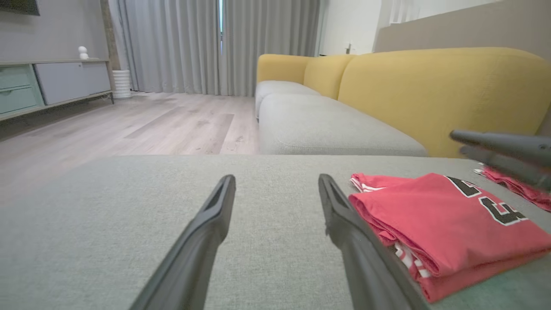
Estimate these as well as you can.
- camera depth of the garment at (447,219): 0.7 ft
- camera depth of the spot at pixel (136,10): 9.6 ft
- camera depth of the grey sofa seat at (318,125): 2.5 ft
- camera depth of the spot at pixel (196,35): 10.3 ft
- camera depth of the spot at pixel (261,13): 10.1 ft
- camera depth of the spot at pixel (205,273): 0.2 ft
